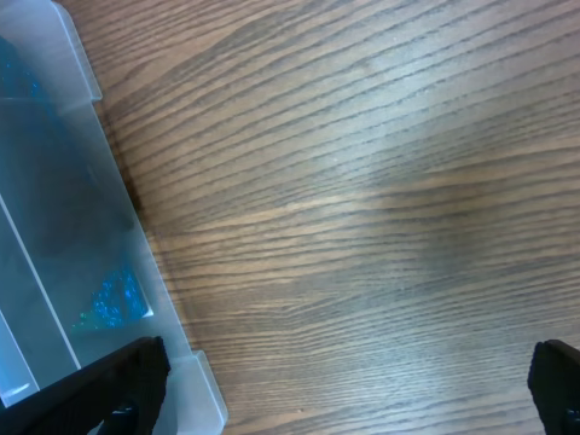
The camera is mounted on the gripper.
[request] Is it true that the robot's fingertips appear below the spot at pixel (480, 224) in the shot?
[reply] yes
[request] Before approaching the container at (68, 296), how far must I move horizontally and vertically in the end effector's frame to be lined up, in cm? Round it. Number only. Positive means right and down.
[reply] -17, 7
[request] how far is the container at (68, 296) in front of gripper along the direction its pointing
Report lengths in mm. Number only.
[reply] 115
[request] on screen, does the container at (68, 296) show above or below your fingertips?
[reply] above
